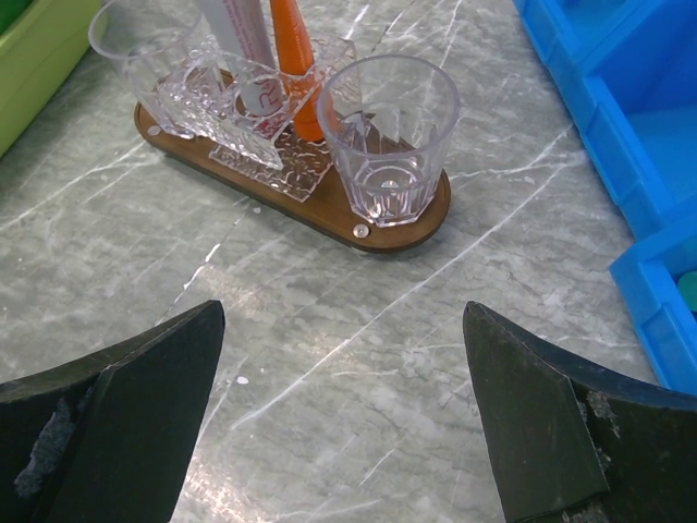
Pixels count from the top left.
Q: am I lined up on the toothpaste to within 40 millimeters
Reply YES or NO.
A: NO
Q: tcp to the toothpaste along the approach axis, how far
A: about 211 millimeters
